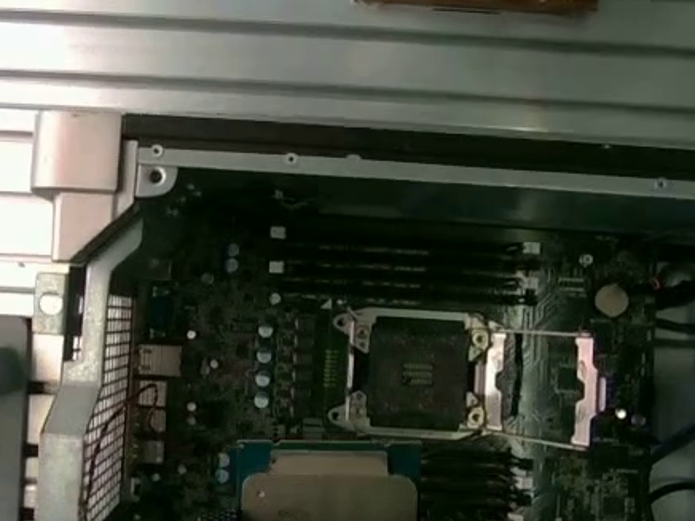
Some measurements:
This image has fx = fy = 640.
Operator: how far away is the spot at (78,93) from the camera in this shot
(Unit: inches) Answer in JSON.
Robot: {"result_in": 15.7}
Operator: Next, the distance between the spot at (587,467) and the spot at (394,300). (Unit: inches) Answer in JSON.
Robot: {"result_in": 6.0}
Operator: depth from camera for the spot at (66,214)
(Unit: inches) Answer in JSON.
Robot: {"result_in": 8.9}
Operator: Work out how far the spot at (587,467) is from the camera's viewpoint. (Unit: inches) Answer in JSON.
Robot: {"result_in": 15.2}
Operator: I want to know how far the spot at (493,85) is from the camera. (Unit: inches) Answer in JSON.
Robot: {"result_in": 16.7}
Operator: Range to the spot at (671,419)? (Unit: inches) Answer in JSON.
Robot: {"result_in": 15.9}
